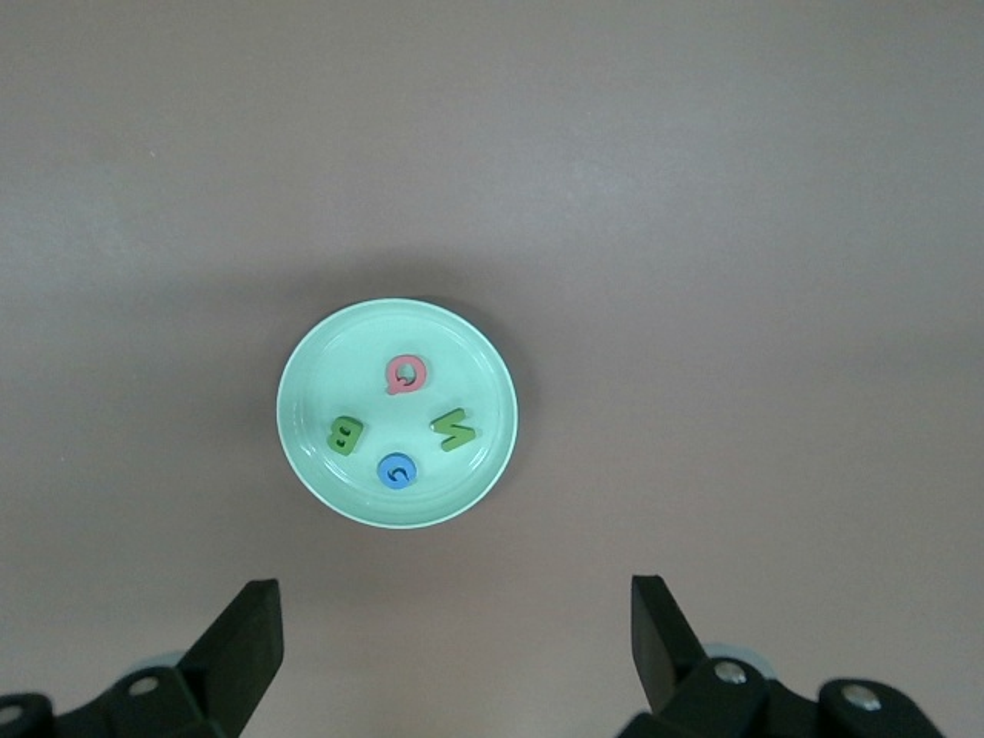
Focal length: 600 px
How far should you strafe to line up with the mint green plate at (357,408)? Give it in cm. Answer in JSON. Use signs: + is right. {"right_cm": -10}
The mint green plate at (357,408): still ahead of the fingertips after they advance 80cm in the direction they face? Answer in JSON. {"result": false}
